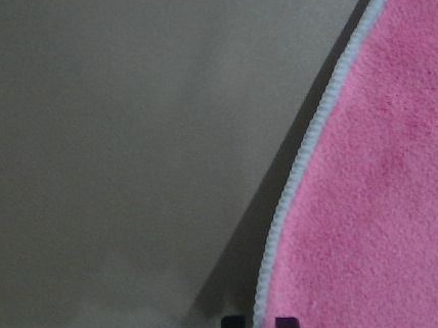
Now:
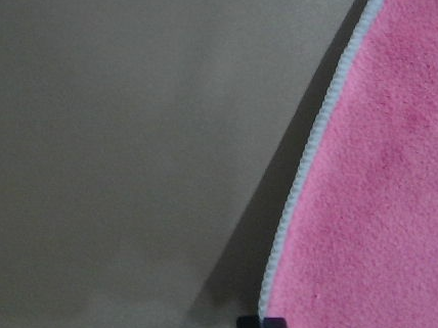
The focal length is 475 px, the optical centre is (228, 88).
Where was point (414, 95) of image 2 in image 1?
[415, 102]
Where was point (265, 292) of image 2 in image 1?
[260, 297]
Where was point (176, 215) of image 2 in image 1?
[172, 222]
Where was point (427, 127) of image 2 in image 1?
[428, 133]
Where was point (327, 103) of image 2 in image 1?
[322, 108]
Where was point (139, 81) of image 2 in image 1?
[136, 85]
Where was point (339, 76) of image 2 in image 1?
[335, 81]
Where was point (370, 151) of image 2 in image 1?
[370, 158]
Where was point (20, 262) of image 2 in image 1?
[13, 268]
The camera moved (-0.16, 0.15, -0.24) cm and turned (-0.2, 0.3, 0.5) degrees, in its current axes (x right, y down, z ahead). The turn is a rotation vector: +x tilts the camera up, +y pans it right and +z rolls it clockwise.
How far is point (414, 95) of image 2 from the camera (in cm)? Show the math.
Match in image 1: (415, 102)
Lens distortion: small
Corrected for the turn = (415, 102) rotated by (0.2, -0.3, -0.5) degrees = (412, 99)
Disparity in y = 99 - 95 = 4 px, too small to triangulate
Depth: about 20.4 cm
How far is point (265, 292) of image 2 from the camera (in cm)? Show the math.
Match in image 1: (260, 297)
Lens distortion: small
Corrected for the turn = (260, 297) rotated by (0.2, -0.3, -0.5) degrees = (259, 295)
Disparity in x = 259 - 265 = -6 px, too small to triangulate
Depth: about 16.9 cm
